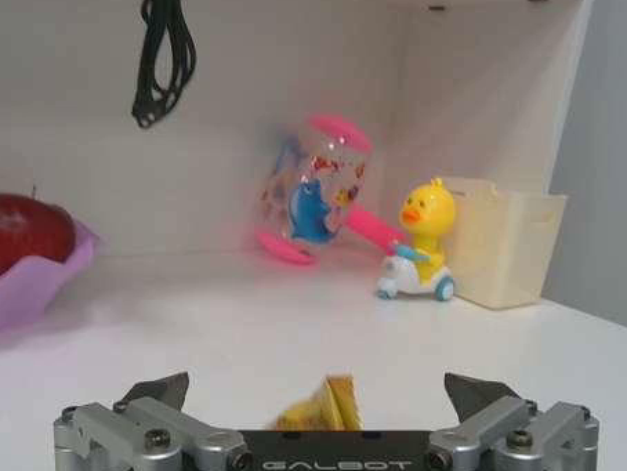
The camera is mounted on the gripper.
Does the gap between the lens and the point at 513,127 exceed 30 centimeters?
Yes.
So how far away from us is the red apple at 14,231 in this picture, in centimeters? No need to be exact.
It's roughly 38 centimeters from the lens.
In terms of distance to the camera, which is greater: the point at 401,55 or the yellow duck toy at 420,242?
The point at 401,55 is deeper.
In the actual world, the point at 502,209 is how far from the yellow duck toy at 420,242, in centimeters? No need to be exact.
Around 9 centimeters, point to point.
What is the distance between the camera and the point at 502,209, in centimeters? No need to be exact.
It's roughly 56 centimeters from the lens.
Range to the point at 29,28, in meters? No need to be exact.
It's 0.49 meters away.
